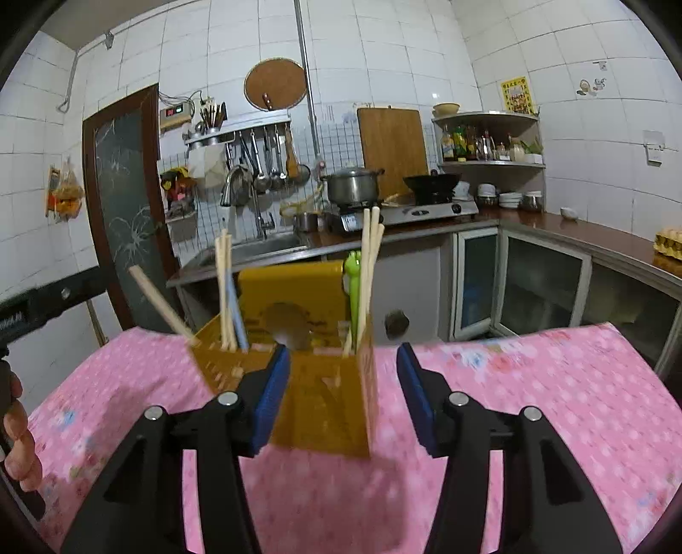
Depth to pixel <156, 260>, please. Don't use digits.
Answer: One hundred thirty-three centimetres.
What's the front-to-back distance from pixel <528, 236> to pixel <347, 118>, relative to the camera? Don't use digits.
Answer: Thirty-eight centimetres.
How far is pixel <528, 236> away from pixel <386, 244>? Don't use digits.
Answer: Sixty-eight centimetres.
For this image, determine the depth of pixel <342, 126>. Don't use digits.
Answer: One hundred thirty-six centimetres.
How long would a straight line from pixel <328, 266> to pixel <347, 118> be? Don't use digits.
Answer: One hundred forty-seven centimetres.
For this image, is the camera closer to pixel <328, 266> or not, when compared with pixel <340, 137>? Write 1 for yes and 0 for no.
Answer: 1
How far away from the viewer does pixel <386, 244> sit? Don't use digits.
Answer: One hundred nine centimetres.
